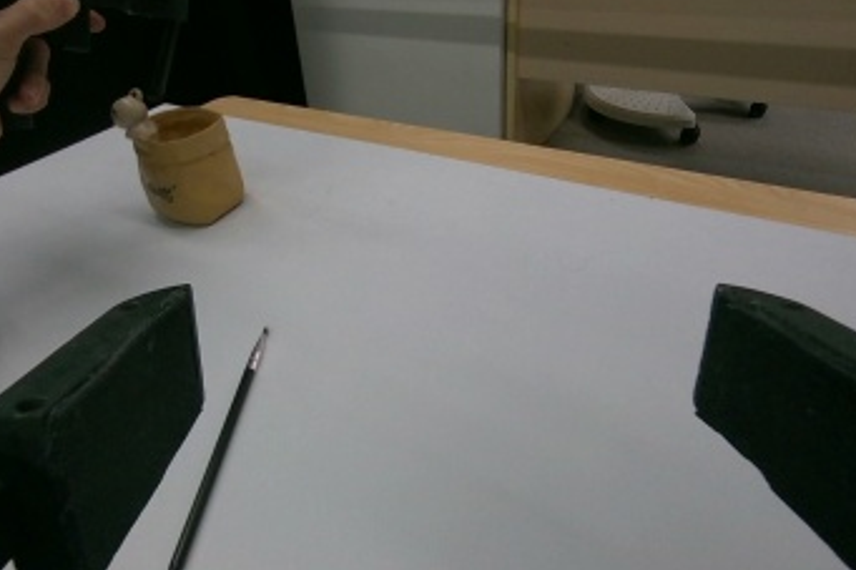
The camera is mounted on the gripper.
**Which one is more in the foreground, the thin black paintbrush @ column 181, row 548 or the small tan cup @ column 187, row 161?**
The thin black paintbrush is in front.

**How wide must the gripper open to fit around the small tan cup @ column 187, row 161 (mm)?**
Probably around 75mm.

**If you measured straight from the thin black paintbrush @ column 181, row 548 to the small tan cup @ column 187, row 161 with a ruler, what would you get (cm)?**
The distance is about 28.6cm.

